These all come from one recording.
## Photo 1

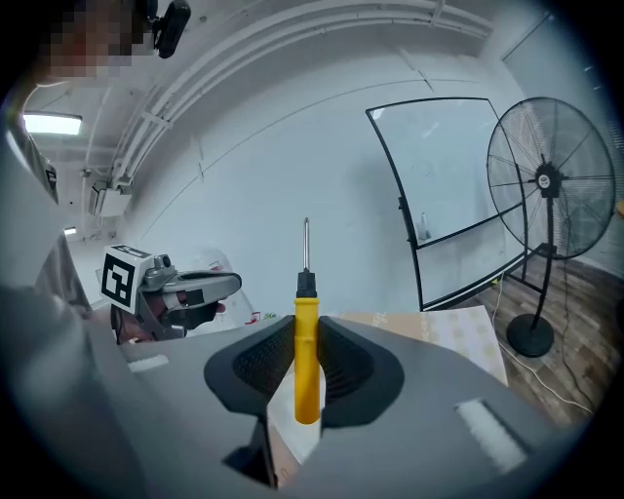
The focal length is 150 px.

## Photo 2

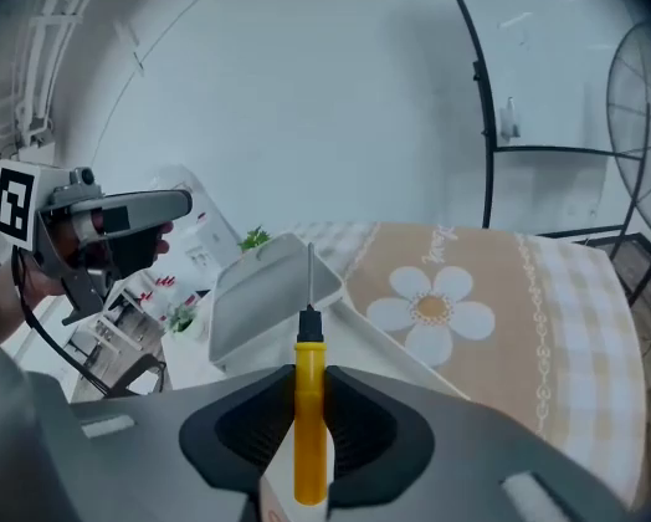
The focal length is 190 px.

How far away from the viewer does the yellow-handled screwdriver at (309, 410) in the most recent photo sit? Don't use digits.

eight centimetres

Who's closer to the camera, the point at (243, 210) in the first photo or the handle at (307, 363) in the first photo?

the handle at (307, 363) in the first photo

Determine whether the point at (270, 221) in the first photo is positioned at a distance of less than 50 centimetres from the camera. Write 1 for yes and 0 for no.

0

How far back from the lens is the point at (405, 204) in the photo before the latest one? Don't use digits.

seventy-three centimetres

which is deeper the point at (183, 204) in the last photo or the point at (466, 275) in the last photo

the point at (466, 275) in the last photo

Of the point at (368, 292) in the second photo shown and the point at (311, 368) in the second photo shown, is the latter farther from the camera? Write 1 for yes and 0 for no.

0

